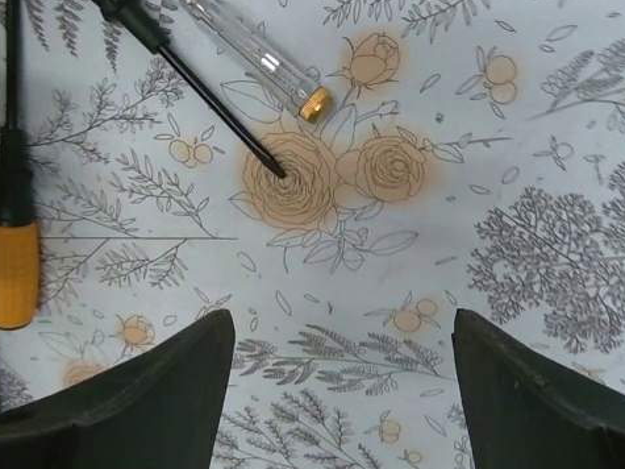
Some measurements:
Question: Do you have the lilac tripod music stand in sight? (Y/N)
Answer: N

